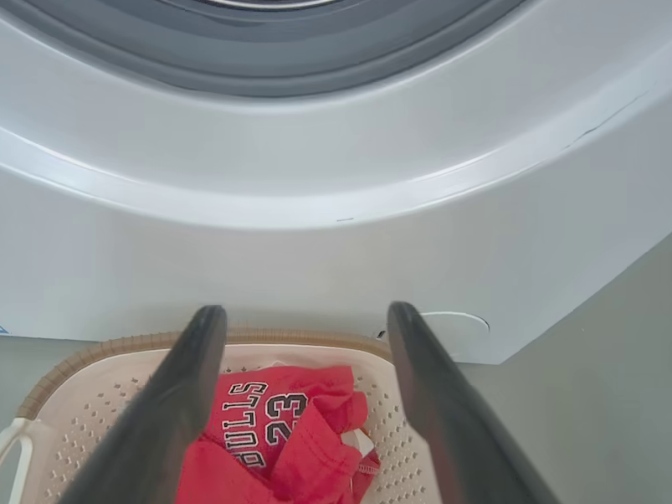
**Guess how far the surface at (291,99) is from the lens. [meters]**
0.230m

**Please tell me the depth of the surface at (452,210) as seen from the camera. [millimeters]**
251mm

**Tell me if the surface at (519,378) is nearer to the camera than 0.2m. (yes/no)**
no

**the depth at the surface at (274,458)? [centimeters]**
26.7cm

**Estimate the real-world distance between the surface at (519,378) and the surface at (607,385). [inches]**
4.7in

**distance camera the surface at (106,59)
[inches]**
8.4in

